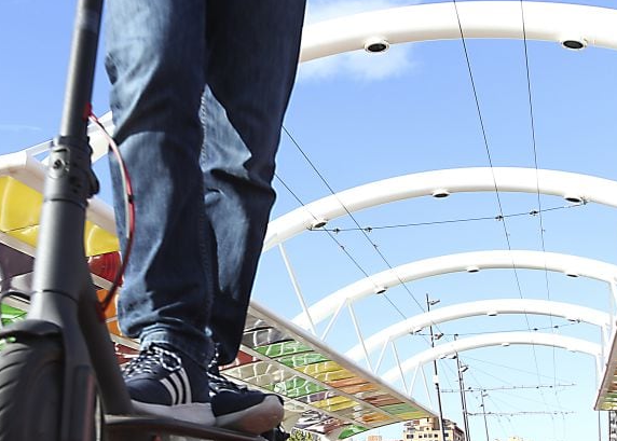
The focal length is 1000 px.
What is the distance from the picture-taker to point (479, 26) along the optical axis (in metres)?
15.4

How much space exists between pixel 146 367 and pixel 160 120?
573 millimetres

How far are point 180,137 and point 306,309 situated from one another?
67.9ft

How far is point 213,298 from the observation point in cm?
248

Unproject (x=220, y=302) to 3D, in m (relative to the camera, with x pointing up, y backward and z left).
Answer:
(-0.21, -2.52, 0.22)

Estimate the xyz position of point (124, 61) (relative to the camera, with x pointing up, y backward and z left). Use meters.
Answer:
(0.37, -2.33, 0.43)

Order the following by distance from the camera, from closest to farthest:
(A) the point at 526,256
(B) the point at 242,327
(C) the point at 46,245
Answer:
(C) the point at 46,245, (B) the point at 242,327, (A) the point at 526,256

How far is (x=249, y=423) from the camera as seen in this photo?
235 cm

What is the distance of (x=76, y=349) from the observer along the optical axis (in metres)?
1.67

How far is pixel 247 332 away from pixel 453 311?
16.3 meters

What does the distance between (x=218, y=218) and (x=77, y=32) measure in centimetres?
80

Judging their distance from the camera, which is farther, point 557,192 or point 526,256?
point 526,256

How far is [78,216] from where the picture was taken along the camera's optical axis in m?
1.80

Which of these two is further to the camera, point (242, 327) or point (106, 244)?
point (106, 244)

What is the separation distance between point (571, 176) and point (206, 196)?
17.6 metres

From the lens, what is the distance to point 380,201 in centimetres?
2224

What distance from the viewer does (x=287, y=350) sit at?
21531mm

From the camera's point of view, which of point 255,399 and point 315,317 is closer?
point 255,399

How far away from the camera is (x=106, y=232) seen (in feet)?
37.1

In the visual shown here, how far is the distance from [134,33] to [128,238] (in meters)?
0.56

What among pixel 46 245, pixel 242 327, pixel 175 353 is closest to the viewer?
pixel 46 245

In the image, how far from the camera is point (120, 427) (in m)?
1.82

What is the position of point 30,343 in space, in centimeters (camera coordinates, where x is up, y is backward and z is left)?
(-20, -160, 45)
